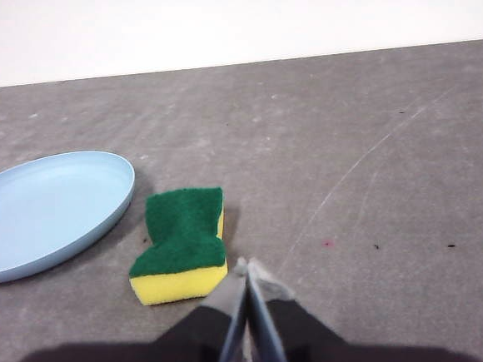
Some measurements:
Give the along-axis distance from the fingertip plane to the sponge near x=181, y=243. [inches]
approx. 5in
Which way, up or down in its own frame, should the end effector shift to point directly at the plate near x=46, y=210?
down
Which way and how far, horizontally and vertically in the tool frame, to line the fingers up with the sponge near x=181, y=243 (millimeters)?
48mm left; 56mm down
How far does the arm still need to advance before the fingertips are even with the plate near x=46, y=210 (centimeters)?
approx. 24cm
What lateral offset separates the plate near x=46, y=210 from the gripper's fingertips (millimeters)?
208mm left
